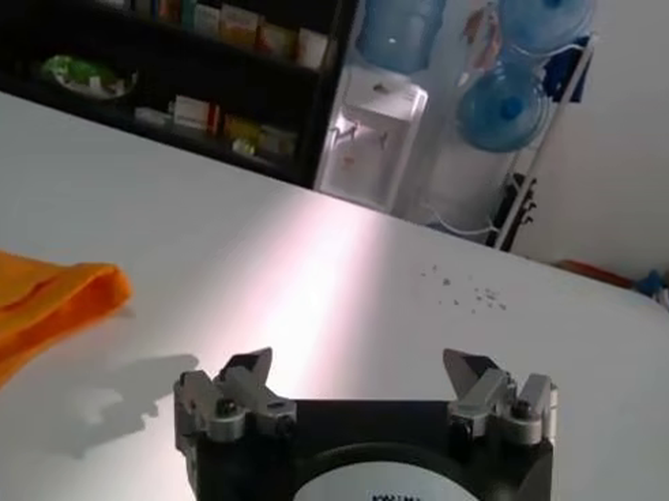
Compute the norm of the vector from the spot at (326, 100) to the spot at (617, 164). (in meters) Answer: 1.212 m
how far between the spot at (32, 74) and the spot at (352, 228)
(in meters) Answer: 1.891 m
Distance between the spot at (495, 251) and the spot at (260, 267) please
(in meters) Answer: 0.371 m
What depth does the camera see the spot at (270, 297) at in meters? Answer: 0.420 m
